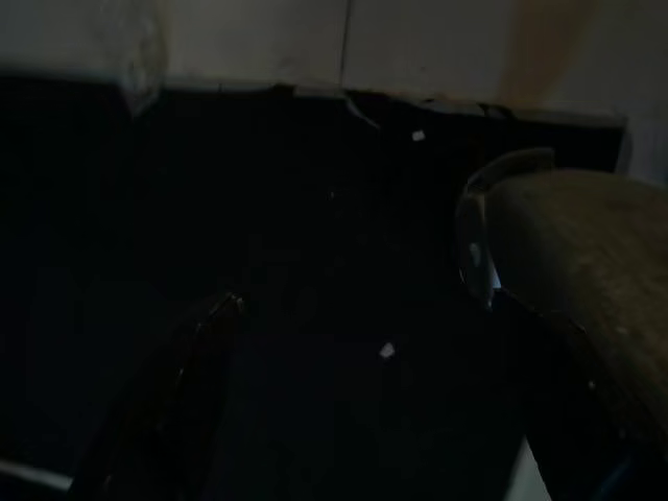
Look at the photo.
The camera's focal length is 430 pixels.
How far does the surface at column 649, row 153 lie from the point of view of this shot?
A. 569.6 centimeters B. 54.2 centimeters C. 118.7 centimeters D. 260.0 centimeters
B. 54.2 centimeters
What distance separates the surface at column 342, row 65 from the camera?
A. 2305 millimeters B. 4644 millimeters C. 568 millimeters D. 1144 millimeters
C. 568 millimeters
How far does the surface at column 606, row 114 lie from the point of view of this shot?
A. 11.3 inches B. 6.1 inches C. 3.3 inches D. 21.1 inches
D. 21.1 inches
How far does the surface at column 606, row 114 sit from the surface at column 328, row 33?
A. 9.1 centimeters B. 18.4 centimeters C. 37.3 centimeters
C. 37.3 centimeters
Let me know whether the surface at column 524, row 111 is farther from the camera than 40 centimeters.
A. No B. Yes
B. Yes
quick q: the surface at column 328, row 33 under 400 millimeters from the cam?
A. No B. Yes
A. No
